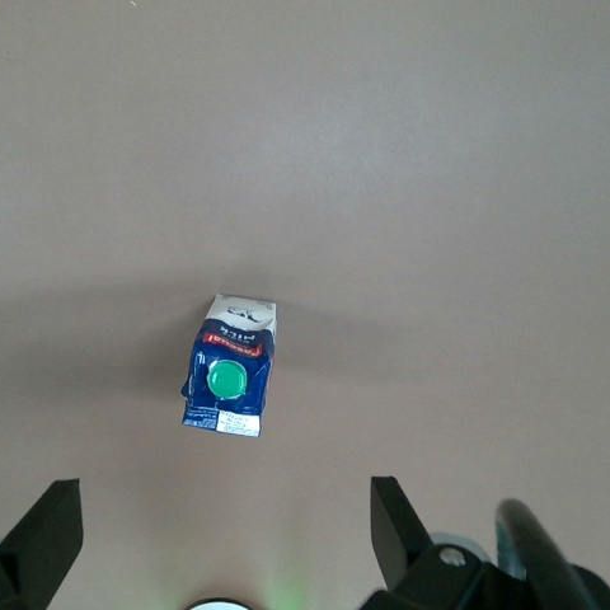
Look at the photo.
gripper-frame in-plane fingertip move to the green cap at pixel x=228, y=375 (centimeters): left by 1; down by 3
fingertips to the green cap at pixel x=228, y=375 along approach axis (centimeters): 25
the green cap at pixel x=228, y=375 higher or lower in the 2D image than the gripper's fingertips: higher
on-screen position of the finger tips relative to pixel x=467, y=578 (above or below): above
